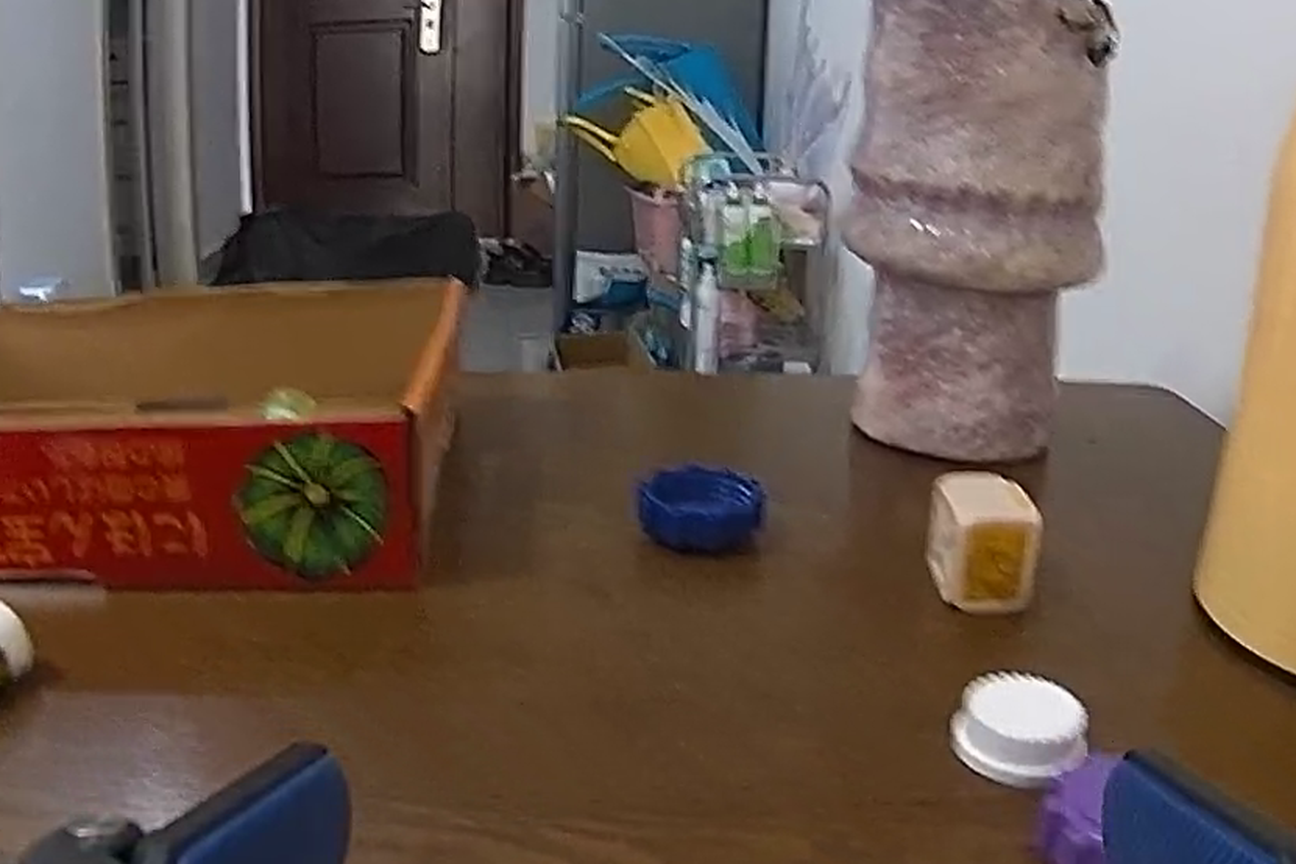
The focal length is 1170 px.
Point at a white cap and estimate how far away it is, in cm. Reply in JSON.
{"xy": [1017, 733], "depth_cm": 34.1}
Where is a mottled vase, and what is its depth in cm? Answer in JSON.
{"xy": [981, 142], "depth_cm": 52.3}
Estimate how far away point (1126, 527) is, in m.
0.53
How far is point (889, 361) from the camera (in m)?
0.60
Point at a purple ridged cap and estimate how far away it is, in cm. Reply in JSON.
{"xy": [1069, 839], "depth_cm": 29.8}
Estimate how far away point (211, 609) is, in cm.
41.2
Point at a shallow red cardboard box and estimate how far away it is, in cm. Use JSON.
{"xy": [106, 445], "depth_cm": 39.4}
